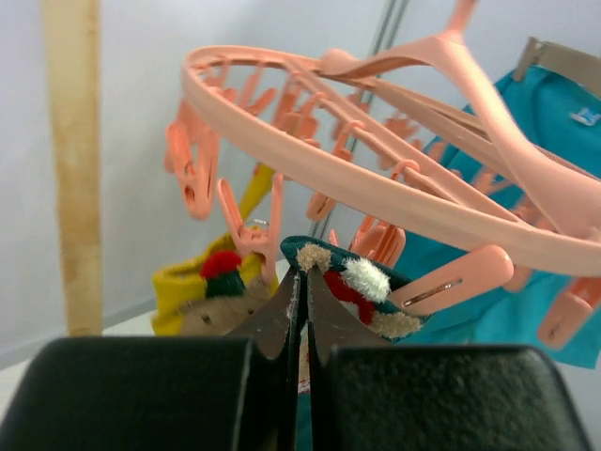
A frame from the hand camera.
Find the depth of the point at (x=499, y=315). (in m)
0.397
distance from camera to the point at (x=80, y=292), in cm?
18.7
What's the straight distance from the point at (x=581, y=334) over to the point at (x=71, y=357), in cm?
50.1
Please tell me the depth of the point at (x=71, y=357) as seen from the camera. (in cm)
3.4
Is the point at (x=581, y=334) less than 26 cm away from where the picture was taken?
No.
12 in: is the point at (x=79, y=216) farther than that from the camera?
No.
